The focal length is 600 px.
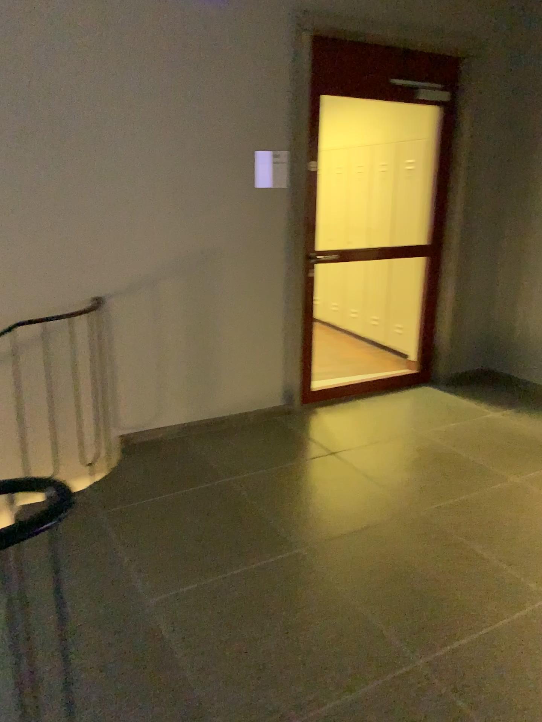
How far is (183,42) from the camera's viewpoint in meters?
3.21

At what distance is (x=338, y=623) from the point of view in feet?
7.02

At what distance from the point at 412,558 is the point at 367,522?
32 centimetres

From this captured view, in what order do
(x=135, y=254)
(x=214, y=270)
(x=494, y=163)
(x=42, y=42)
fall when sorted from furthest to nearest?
(x=494, y=163) > (x=214, y=270) > (x=135, y=254) > (x=42, y=42)

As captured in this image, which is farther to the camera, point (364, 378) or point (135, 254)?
point (364, 378)

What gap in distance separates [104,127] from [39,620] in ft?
7.71

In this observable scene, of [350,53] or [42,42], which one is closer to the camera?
[42,42]

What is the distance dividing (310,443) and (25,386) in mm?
1664

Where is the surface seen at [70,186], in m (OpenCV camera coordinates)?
(-1.03, -0.87, 3.10)

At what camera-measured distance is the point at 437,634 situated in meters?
2.08

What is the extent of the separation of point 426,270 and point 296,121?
5.30 feet

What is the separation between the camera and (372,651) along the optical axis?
2010mm

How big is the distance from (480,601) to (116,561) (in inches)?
56.8

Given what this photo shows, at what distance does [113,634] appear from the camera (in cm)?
207

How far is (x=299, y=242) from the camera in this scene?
3.84m

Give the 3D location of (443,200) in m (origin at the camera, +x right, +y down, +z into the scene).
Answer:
(1.27, -1.12, 4.39)

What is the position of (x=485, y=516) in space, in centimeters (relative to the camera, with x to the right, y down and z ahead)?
(102, 77, 283)

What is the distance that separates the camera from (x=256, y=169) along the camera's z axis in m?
3.59

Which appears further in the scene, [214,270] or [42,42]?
[214,270]

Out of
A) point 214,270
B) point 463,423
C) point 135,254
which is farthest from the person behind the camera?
point 463,423

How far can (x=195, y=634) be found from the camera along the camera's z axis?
2.08 meters

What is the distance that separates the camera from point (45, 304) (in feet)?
10.4

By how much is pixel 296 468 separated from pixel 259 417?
75 cm
